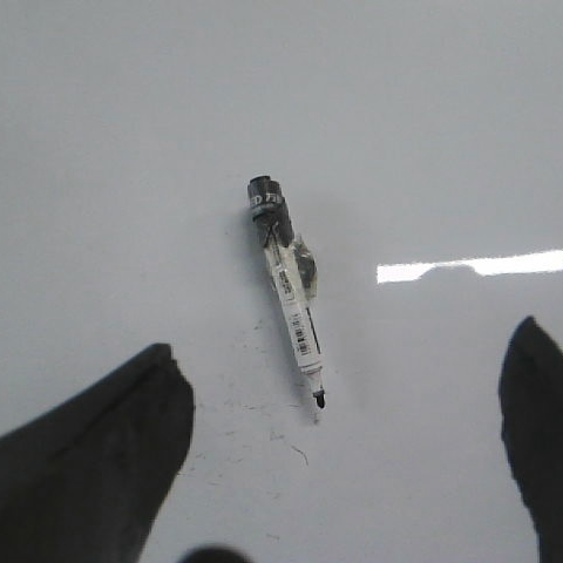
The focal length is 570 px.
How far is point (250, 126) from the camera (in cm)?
37.0
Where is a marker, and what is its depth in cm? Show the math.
Location: (292, 269)
Opposite edges: (263, 176), (322, 367)
Size in pixels = sqrt((322 - 263)^2 + (367 - 176)^2) = 200 px
Actual size: about 11.7 cm
Depth = focal length * actual size / size in pixels = 570 * 11.7 / 200 = 33.3 cm
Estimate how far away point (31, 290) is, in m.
0.360
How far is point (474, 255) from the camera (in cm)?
36.1
